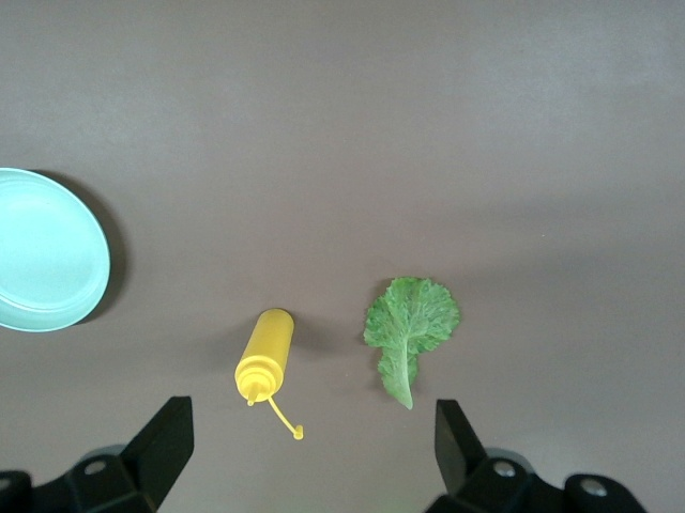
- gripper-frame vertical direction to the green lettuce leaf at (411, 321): Down
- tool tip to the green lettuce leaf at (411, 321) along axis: 35.5 cm
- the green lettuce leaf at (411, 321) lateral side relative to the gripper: Right
